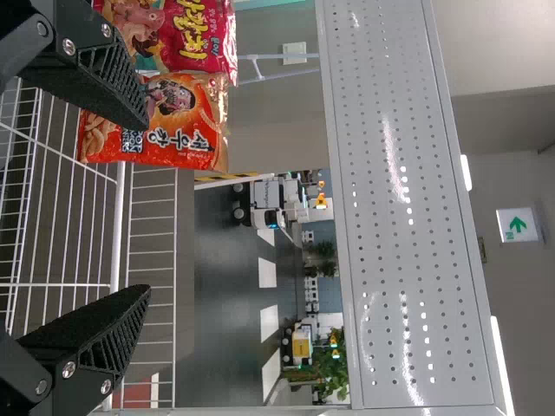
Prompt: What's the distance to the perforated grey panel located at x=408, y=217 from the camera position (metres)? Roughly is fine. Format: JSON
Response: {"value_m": 0.49}

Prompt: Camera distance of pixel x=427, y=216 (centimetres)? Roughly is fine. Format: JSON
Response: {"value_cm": 49}

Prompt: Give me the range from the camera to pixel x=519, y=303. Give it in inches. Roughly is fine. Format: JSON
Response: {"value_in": 85}

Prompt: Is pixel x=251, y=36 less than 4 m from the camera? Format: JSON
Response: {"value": true}

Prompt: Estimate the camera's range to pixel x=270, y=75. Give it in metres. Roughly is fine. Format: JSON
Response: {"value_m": 1.58}

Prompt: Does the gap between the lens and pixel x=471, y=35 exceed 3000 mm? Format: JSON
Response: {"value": false}

